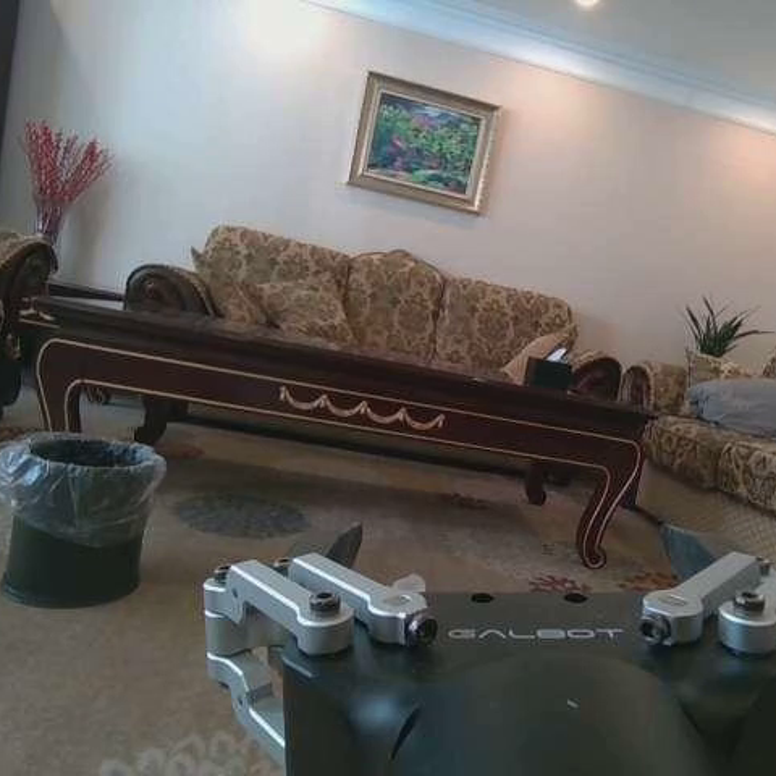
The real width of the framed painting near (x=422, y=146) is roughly seventy-seven centimetres.
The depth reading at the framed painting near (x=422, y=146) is three hundred seventy-one centimetres.
